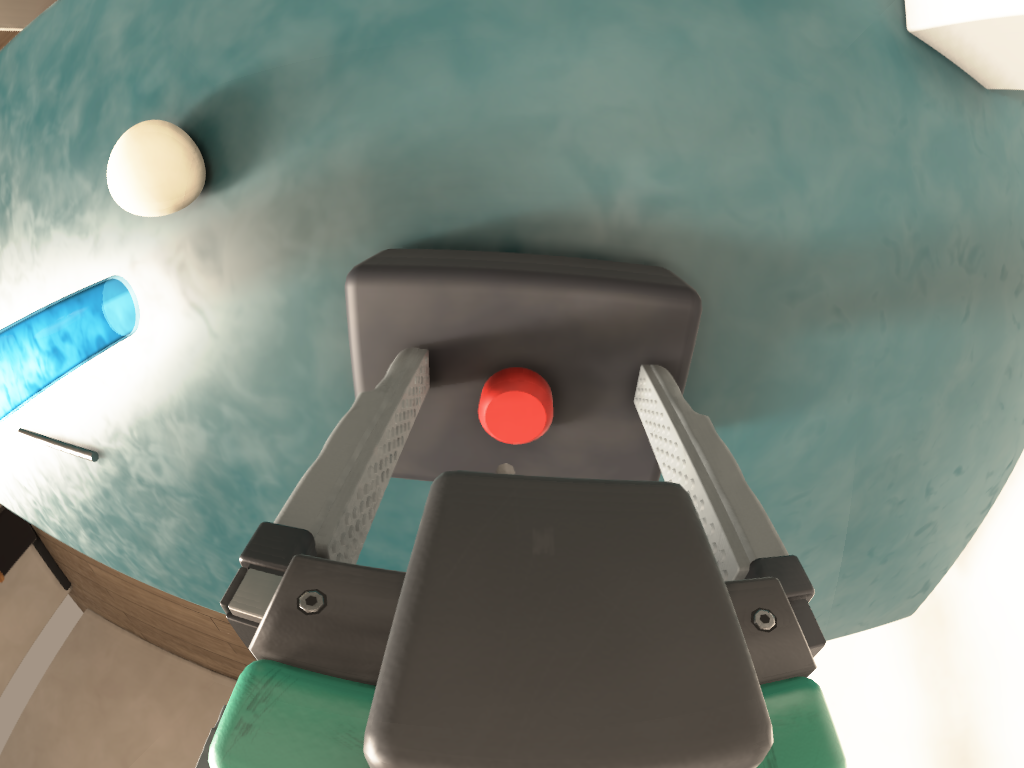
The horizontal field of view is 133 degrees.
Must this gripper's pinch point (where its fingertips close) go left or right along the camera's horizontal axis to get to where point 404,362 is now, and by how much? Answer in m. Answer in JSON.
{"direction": "left", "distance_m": 0.046}

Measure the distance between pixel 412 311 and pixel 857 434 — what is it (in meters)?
0.287

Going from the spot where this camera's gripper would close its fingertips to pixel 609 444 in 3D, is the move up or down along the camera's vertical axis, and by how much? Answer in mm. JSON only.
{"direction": "down", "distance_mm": 29}

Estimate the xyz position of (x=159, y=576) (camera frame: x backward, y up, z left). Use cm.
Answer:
(-35.5, -21.9, 40.2)

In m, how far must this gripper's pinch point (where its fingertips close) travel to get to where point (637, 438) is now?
0.053

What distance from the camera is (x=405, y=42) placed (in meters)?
0.152

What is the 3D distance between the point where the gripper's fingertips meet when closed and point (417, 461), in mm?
66

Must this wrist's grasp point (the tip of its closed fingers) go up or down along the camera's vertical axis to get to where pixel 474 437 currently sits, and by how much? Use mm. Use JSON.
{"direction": "down", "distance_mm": 25}

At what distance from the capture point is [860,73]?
0.137 metres

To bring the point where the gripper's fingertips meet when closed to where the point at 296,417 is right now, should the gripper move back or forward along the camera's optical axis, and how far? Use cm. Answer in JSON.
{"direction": "forward", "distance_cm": 7.4}

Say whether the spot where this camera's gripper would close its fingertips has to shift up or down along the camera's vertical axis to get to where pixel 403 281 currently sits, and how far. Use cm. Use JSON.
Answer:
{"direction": "up", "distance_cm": 3.4}

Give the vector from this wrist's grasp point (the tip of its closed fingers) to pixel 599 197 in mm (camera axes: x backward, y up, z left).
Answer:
(-14, 80, -31)

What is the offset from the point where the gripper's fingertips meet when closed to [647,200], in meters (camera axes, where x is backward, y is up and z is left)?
(-0.013, 0.080, -0.053)

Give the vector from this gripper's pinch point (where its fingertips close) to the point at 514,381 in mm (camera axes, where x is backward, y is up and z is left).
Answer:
(11, -2, 8)

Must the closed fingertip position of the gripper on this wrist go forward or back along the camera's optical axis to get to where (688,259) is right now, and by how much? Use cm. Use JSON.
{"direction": "forward", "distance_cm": 2.4}

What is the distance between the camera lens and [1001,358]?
19.8 centimetres

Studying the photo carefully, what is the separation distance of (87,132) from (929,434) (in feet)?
2.095

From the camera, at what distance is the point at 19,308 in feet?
0.695

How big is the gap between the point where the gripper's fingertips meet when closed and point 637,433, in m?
0.051

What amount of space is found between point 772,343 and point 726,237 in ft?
0.215
